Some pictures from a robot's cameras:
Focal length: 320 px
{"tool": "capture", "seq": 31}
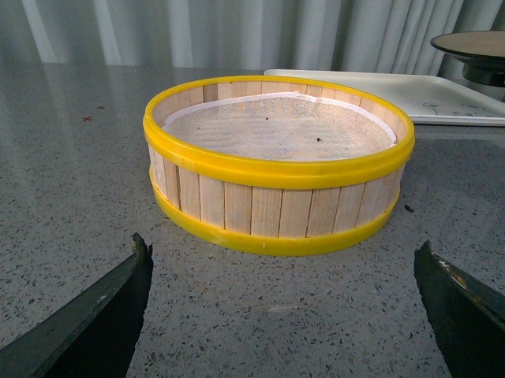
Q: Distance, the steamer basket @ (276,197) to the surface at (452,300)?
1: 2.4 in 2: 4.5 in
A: 2
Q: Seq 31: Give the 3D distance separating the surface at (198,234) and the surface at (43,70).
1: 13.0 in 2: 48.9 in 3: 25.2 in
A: 3
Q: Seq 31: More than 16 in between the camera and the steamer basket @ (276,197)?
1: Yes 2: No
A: 2
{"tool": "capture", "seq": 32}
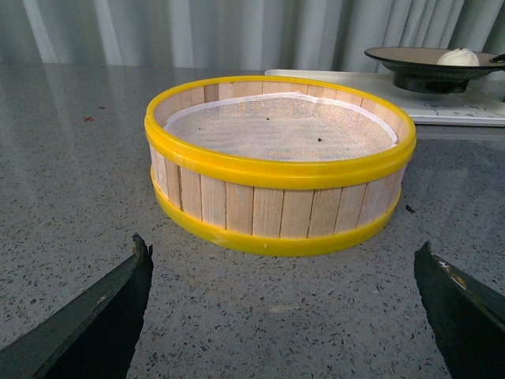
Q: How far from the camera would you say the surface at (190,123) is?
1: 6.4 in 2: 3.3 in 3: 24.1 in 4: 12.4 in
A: 4
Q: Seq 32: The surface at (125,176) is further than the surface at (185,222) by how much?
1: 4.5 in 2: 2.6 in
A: 2
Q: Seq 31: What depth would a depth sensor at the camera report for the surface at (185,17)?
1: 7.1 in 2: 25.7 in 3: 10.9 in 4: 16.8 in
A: 2
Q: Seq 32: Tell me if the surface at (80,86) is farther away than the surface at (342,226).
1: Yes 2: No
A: 1
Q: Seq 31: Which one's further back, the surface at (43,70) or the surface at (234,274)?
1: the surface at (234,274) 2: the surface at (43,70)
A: 2
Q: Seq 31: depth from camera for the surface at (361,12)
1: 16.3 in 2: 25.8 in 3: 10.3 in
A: 2
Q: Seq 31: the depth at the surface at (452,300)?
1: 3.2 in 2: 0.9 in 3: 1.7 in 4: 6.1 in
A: 1
